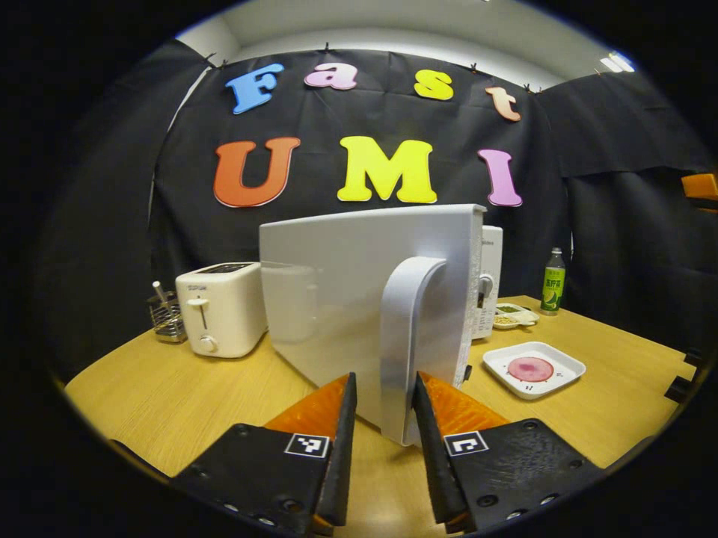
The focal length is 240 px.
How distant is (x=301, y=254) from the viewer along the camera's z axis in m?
0.231

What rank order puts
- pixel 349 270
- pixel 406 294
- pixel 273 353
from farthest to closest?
pixel 273 353, pixel 349 270, pixel 406 294

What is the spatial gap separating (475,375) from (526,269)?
2.455ft

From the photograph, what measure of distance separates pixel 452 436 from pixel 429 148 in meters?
0.952

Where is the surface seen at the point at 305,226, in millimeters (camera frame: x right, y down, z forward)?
(-52, -46, 225)

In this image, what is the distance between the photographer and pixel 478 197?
2.536 feet

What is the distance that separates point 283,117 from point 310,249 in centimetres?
82.0

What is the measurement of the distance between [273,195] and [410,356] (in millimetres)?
750

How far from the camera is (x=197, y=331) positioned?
31.3 centimetres

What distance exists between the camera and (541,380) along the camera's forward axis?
228 millimetres

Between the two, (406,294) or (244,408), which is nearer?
(406,294)

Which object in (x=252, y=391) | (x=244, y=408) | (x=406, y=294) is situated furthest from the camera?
(x=252, y=391)

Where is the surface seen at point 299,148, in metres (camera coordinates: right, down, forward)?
(-0.219, -0.474, 0.719)

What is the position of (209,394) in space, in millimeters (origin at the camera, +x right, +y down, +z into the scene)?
(-208, 186, 232)

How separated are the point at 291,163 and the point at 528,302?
94.7 centimetres

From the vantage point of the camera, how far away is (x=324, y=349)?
220 millimetres

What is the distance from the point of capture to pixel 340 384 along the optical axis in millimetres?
128

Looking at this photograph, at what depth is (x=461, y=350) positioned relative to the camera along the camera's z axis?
12.5 cm

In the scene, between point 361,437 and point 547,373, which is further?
point 547,373

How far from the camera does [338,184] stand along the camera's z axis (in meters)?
0.757

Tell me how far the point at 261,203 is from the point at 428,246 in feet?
2.355

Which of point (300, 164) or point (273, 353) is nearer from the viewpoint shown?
point (273, 353)

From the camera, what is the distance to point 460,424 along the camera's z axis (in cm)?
7.6
